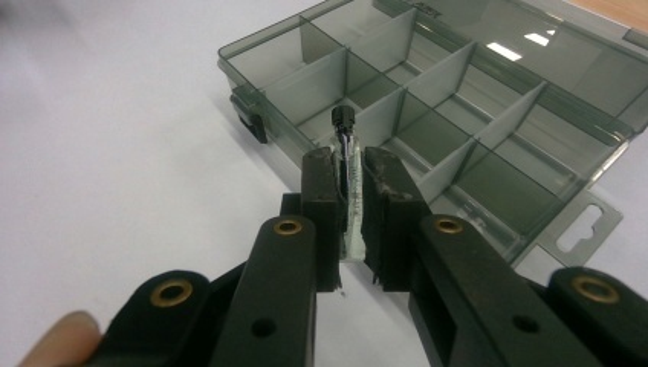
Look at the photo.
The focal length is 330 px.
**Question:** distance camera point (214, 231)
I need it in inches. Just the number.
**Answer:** 7.3

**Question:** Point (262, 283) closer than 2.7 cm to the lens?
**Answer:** No.

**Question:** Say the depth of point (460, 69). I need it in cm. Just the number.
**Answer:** 21.5

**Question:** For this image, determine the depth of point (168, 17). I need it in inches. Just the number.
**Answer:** 12.0

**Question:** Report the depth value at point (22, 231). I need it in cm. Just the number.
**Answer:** 19.0

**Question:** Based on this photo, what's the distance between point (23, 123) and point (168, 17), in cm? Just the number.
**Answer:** 14.8

